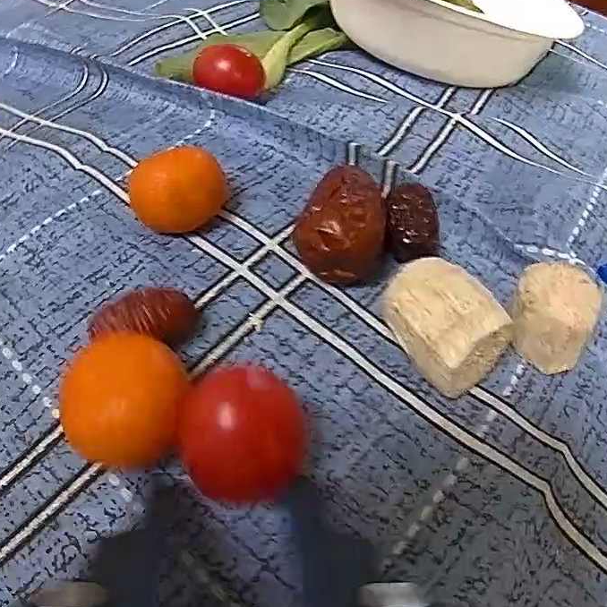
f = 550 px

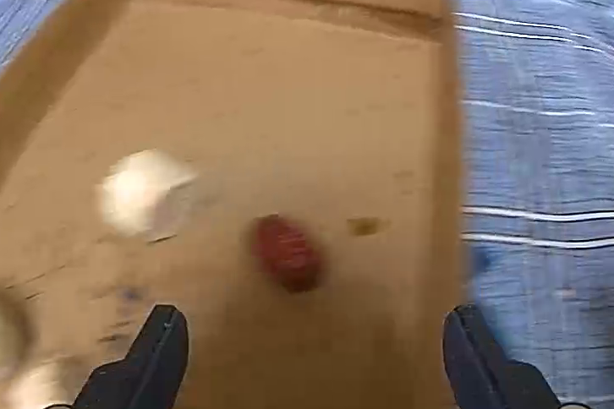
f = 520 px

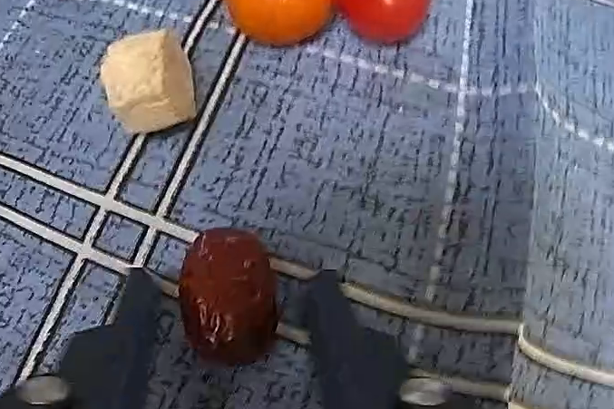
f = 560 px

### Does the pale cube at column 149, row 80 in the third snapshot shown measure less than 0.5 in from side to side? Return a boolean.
False

